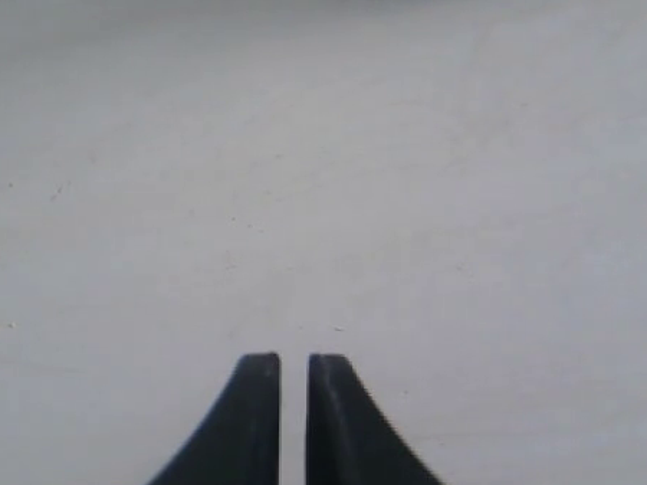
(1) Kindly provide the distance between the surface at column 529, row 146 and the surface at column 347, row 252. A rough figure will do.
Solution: Roughly 0.09 m.
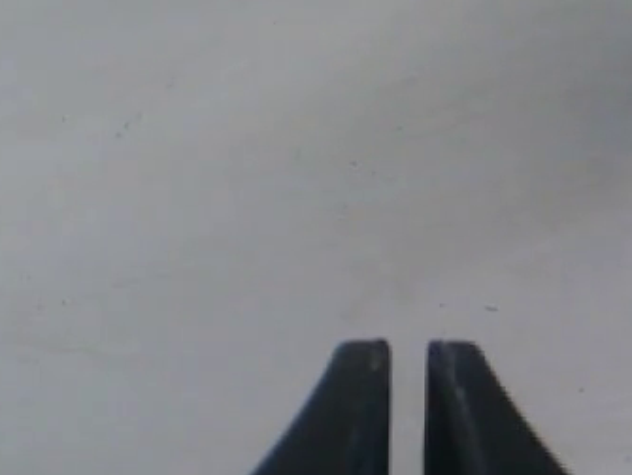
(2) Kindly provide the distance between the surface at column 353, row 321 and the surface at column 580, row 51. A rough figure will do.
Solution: Roughly 0.12 m.
